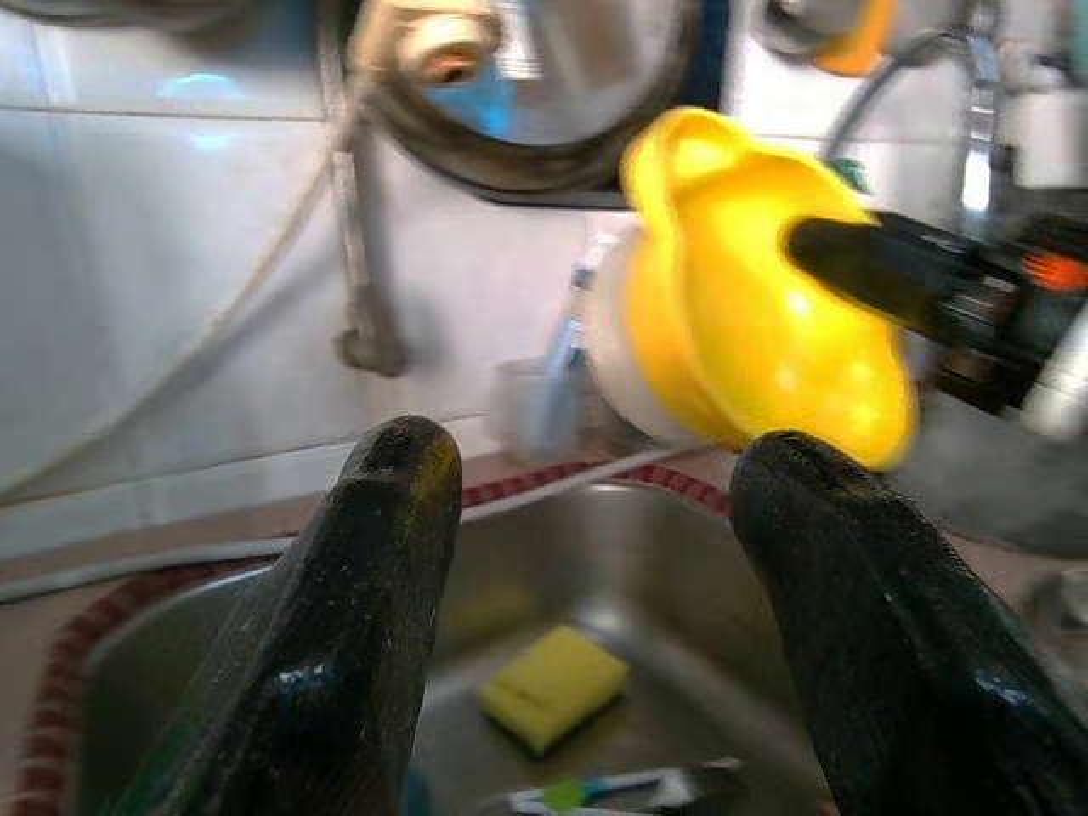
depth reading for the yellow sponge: 49.7 centimetres.
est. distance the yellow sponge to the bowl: 35.1 centimetres.
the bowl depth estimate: 25.8 centimetres.
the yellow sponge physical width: 9.7 centimetres.
